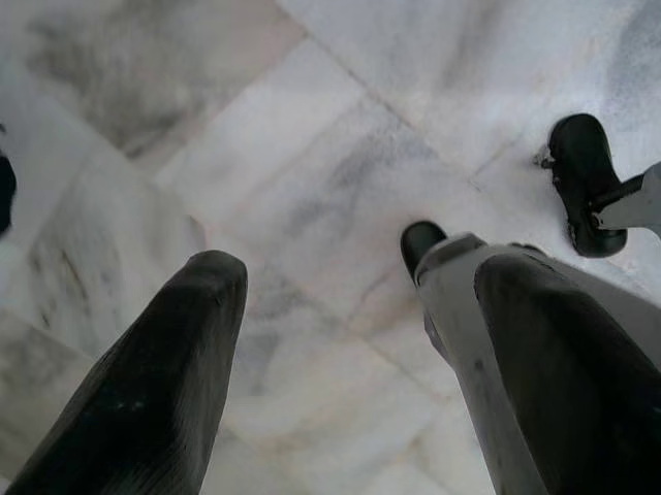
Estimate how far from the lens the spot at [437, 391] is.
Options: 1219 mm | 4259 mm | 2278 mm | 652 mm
652 mm
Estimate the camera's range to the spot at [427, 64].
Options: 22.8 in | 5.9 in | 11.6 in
22.8 in
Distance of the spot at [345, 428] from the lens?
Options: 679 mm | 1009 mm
679 mm
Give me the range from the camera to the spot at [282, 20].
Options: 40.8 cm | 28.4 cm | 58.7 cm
58.7 cm
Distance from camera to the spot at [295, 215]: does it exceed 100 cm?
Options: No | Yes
No
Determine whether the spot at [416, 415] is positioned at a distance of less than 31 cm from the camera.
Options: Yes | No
No
